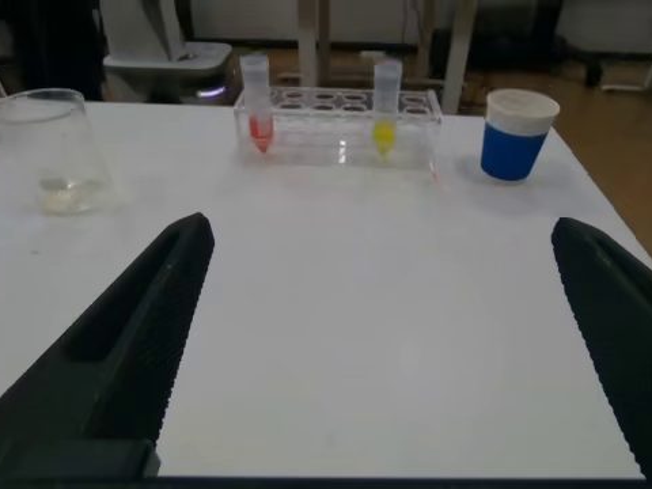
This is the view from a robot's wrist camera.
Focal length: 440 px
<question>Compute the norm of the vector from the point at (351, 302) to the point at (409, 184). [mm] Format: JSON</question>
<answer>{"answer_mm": 204}</answer>
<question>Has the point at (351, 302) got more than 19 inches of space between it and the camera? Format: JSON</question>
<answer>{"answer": false}</answer>
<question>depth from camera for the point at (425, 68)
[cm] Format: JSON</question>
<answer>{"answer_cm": 272.3}</answer>
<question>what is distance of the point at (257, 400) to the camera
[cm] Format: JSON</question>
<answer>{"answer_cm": 31.2}</answer>
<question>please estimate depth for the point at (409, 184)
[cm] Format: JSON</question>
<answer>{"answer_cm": 52.3}</answer>
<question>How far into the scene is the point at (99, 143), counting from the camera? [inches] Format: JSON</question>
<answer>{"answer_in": 23.6}</answer>
